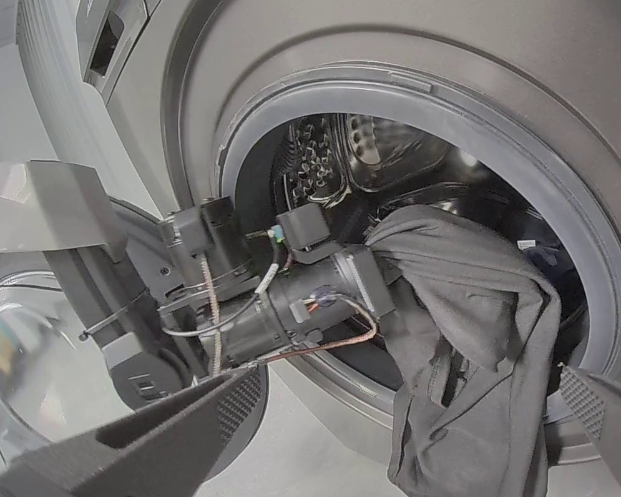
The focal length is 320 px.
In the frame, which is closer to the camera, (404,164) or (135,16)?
(135,16)

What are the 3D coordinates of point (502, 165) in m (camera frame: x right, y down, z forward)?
(0.076, -0.033, 0.112)

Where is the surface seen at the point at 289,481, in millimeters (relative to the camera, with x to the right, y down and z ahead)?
(-71, 496, 639)

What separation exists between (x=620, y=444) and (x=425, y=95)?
13.6 centimetres

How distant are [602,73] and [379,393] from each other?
34.8 centimetres

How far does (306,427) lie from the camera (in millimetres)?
741

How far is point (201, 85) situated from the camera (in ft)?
0.715

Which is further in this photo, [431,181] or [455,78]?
[431,181]

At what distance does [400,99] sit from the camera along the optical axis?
12.3 cm

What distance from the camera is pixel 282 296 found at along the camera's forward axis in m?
0.238

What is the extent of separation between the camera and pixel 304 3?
0.129m

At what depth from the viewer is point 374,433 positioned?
17.07 inches

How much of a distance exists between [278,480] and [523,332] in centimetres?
67.9

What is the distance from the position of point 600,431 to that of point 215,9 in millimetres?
256

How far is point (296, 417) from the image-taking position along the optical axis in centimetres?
78.4

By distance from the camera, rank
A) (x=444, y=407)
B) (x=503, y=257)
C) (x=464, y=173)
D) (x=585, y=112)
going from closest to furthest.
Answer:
(x=585, y=112), (x=503, y=257), (x=444, y=407), (x=464, y=173)

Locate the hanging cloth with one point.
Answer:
[467, 376]

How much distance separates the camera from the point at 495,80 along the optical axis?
0.321 feet
